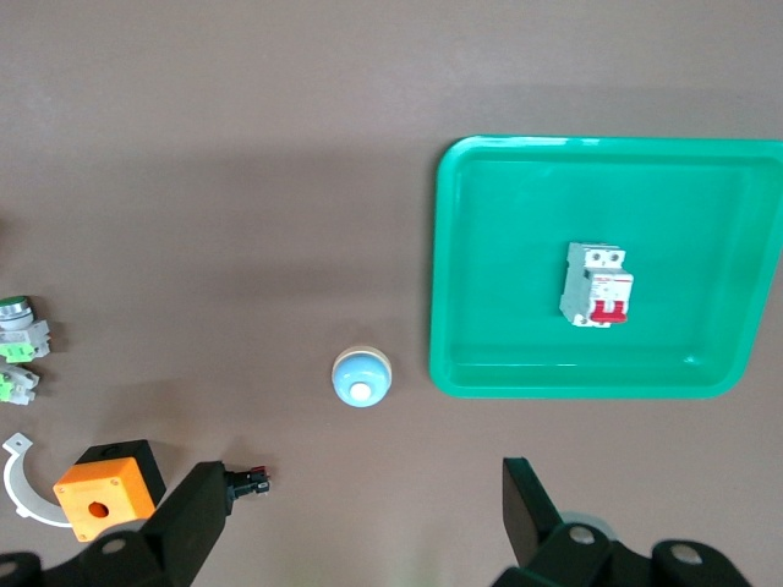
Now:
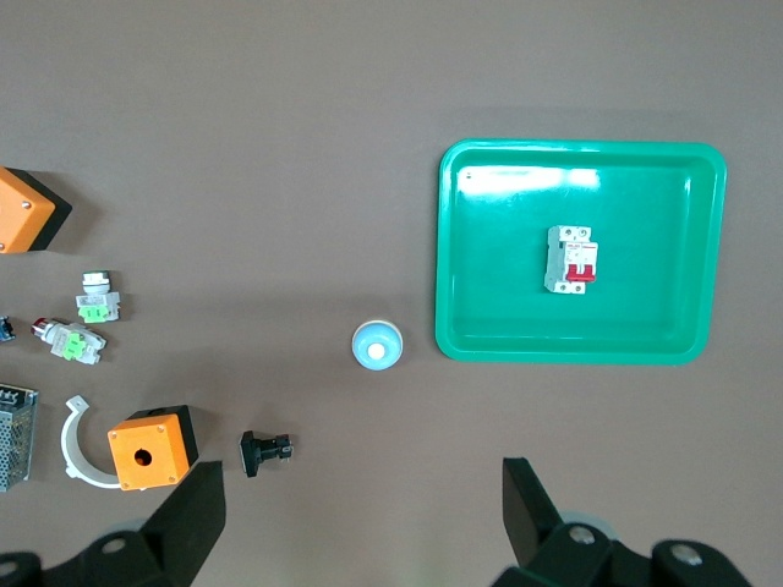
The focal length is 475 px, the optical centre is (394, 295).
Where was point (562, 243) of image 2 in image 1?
[588, 273]
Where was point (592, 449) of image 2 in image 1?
[600, 475]
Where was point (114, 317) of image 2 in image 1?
[43, 353]
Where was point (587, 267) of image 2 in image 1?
[618, 304]
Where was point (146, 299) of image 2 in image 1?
[81, 327]
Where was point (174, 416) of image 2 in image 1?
[131, 459]
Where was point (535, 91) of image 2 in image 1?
[564, 64]
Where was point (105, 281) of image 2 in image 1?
[26, 312]
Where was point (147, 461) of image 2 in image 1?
[103, 513]
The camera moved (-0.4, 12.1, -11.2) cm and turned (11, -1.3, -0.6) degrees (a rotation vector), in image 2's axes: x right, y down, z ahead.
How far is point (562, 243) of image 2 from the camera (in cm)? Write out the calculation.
Same point in image 1: (588, 273)
Lens distortion: small
Corrected for the turn = (588, 273) rotated by (-11, 1.3, 0.6) degrees = (602, 367)
Shift in y = 367 - 243 = 124 px
Pixels from centre = 367 - 295 = 72 px
Depth = (focal length * move down - pixels from centre * move ahead) / shift = (475 * 12.1 - 72 * (-11.2)) / 124 = (5747.5 - (-806.4)) / 124 = 6553.9 / 124 = 52.9 cm
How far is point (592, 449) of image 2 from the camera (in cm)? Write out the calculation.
Same point in image 1: (600, 475)
Lens distortion: small
Corrected for the turn = (600, 475) rotated by (-11, 1.3, 0.6) degrees = (632, 594)
Shift in y = 594 - 449 = 145 px
Pixels from centre = 594 - 295 = 299 px
Depth = (focal length * move down - pixels from centre * move ahead) / shift = (475 * 12.1 - 299 * (-11.2)) / 145 = (5747.5 - (-3348.8)) / 145 = 9096.3 / 145 = 62.7 cm
